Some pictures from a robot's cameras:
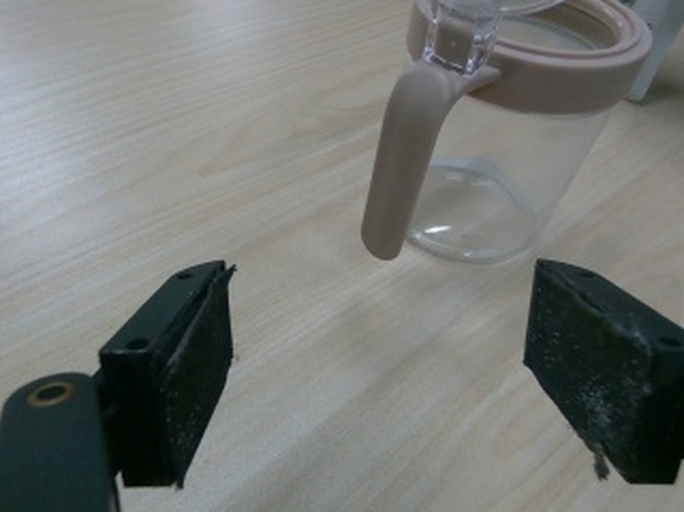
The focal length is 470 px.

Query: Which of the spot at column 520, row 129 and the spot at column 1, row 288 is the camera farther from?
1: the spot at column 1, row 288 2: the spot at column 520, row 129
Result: 1: the spot at column 1, row 288
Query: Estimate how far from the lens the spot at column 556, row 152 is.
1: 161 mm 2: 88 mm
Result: 1: 161 mm
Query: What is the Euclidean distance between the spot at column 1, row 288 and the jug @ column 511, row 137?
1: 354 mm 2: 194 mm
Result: 2: 194 mm
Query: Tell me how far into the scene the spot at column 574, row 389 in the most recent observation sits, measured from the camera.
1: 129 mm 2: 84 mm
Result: 2: 84 mm
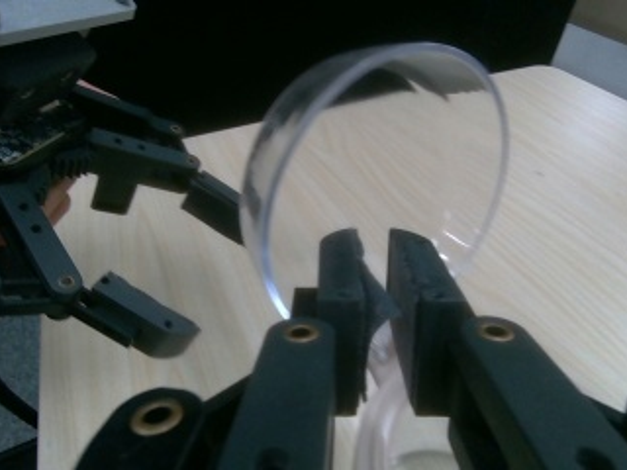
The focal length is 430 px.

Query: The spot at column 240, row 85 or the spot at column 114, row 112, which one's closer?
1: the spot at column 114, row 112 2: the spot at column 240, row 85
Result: 1: the spot at column 114, row 112
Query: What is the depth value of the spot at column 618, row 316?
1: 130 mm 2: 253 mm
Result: 2: 253 mm
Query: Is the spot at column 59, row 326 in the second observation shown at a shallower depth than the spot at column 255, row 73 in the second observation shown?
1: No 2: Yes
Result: 2: Yes
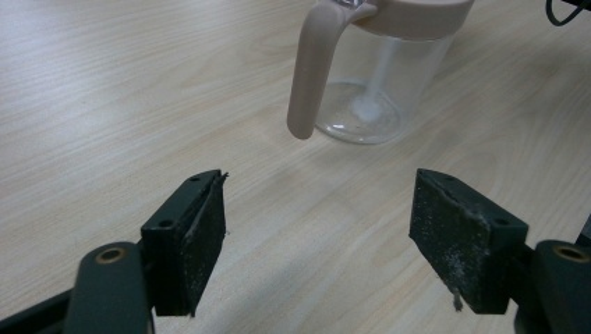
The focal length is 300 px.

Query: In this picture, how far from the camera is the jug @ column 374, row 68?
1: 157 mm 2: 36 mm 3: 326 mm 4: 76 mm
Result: 1: 157 mm
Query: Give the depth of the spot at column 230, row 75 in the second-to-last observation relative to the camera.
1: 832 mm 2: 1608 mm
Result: 1: 832 mm
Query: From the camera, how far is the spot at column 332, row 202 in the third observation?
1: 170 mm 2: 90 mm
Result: 1: 170 mm
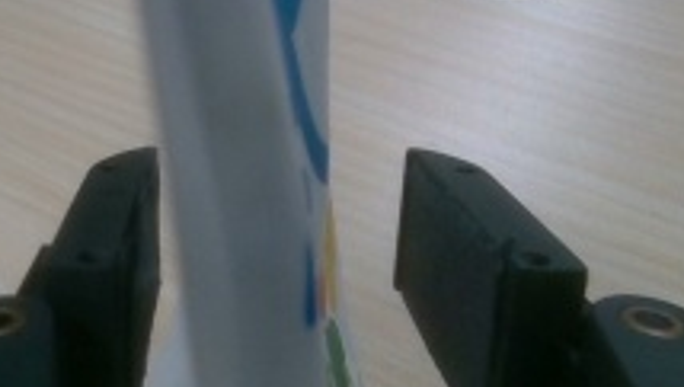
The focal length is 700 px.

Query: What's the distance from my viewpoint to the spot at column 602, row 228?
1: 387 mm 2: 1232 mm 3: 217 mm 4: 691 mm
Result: 3: 217 mm
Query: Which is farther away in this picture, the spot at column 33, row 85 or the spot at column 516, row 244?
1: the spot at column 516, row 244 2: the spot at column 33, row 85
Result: 2: the spot at column 33, row 85
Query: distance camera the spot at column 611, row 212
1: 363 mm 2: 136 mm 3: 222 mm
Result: 3: 222 mm
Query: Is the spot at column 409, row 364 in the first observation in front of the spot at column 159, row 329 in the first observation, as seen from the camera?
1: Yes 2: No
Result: 2: No
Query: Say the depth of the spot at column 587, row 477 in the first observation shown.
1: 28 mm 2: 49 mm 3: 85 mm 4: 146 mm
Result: 4: 146 mm
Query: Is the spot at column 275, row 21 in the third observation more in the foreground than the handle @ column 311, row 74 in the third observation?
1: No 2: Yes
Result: 1: No
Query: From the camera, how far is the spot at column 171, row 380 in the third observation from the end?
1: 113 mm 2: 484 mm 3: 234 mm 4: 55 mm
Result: 3: 234 mm
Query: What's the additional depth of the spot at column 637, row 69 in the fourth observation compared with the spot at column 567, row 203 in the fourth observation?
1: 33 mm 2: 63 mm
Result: 2: 63 mm
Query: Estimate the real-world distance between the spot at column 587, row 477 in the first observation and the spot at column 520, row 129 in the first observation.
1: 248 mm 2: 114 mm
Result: 2: 114 mm
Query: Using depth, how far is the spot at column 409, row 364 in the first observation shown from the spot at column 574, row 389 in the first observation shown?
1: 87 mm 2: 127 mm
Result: 1: 87 mm
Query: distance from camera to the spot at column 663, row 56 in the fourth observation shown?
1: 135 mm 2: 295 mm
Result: 2: 295 mm
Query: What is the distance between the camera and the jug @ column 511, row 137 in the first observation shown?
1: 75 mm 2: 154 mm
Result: 2: 154 mm
